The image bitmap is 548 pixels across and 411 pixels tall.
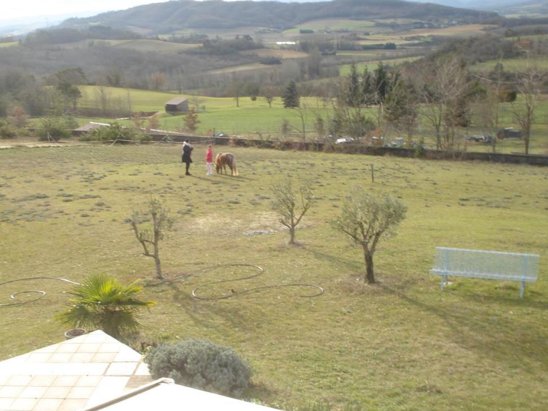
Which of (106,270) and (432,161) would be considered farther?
(432,161)

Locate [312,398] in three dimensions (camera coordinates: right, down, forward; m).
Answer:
(0.48, 2.36, 6.59)

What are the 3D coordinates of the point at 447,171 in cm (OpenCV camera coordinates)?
(833, -163, 2626)

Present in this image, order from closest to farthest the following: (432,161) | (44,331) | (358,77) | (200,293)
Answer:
(44,331)
(200,293)
(432,161)
(358,77)

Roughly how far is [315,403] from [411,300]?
428cm

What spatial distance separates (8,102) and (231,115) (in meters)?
20.1

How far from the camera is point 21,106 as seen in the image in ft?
152

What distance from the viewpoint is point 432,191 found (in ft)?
69.2

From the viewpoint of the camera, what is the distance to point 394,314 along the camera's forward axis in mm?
9402

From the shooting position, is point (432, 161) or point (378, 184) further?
point (432, 161)

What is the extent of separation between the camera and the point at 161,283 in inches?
426

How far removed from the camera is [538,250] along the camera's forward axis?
1311cm

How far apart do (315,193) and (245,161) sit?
8.26 m

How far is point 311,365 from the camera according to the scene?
298 inches

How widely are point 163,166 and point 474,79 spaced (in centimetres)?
3442

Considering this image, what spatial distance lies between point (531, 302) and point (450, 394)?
3909mm

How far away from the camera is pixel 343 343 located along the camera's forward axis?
8.31 metres

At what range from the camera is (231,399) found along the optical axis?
14.8ft

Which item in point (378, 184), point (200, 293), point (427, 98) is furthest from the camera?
point (427, 98)

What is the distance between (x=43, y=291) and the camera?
1045 centimetres

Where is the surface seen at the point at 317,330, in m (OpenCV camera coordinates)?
(0.70, 2.04, 8.77)

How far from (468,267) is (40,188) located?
51.0ft

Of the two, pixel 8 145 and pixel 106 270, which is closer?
pixel 106 270
